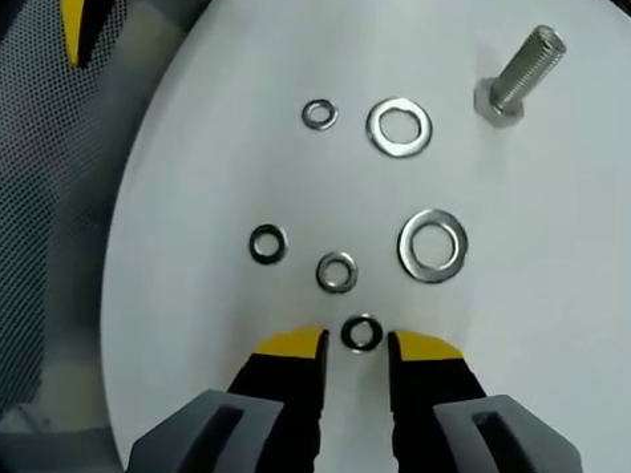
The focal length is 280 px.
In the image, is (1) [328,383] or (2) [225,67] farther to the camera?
(2) [225,67]

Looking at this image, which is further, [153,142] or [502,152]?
[153,142]

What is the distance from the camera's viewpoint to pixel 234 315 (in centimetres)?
13.5

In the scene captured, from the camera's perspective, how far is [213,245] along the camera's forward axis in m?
0.14

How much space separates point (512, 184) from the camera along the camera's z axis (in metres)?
0.13

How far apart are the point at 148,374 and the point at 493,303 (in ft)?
0.66

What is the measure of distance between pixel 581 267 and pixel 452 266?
0.10 metres

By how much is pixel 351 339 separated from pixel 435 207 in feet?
0.25

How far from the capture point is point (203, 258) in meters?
0.14

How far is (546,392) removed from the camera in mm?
110

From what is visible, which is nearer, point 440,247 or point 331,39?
point 440,247

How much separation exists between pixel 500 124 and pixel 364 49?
0.10m

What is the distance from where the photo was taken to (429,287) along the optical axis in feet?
0.41

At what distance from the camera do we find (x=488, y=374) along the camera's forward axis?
11.7 centimetres

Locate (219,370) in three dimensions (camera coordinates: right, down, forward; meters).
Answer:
(-0.052, 0.071, 0.132)

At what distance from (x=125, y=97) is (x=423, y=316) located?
0.24 metres

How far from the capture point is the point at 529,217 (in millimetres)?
124

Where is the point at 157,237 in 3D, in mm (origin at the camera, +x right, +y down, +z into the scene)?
(-91, 2, 144)

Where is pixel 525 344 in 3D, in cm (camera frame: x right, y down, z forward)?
(11.3, 6.4, 11.6)

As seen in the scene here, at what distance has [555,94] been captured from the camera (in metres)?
0.13

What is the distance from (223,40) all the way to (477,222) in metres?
0.20
